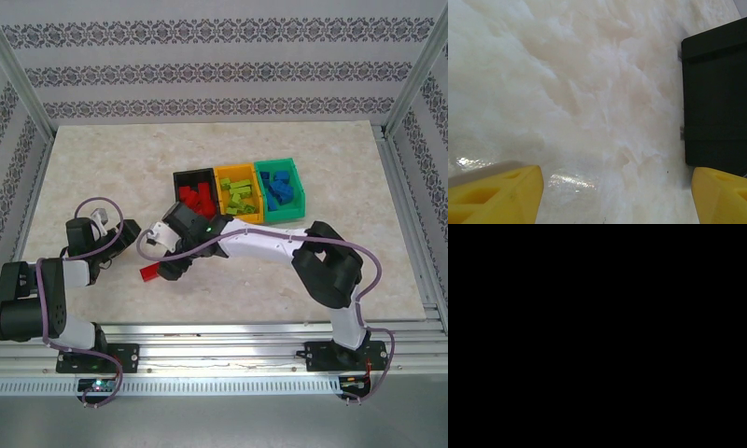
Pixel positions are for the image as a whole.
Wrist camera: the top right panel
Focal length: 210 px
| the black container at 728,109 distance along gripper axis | 103mm |
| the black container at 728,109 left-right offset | Right: 104mm |
